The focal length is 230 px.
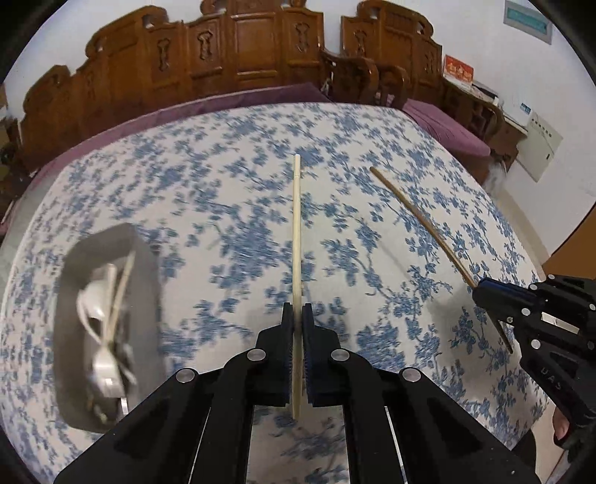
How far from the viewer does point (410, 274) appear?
0.24 metres

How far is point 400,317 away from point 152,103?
133.8 cm

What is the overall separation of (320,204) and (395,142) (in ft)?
0.90

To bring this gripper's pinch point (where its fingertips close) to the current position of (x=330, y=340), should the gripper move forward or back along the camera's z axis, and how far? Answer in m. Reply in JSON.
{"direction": "back", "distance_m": 0.040}

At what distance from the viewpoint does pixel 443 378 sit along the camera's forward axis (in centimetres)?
16.9

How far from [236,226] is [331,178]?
15.8 centimetres

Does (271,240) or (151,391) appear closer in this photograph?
(151,391)

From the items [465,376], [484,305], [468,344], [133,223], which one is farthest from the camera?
[133,223]

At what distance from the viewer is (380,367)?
0.593 feet

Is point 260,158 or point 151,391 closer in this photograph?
point 151,391

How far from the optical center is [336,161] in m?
0.35

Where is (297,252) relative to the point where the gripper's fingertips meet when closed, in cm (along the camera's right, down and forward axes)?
(0.0, -3.5, 1.8)

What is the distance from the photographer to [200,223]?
0.875ft

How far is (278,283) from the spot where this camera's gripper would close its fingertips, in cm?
9.7

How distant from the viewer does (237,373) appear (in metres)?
0.07

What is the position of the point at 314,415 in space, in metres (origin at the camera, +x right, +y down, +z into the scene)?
(0.014, 0.136, 0.156)

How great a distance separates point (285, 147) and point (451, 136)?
2.649 feet

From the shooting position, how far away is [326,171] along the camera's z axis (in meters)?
0.33

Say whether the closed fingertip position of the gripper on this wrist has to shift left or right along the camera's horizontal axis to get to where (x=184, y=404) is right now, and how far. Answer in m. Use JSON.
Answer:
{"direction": "left", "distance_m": 0.034}

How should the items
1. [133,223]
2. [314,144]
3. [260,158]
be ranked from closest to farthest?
[133,223] → [260,158] → [314,144]

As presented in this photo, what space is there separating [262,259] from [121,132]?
1073 mm

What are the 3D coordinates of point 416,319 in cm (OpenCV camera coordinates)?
(12.2, 6.8, 20.7)

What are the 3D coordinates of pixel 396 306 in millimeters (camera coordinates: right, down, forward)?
(101, 55, 215)

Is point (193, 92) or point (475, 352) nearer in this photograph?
point (475, 352)

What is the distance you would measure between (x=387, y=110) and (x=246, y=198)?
1.796 feet

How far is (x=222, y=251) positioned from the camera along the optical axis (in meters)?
0.24

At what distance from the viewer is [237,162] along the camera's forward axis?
341mm
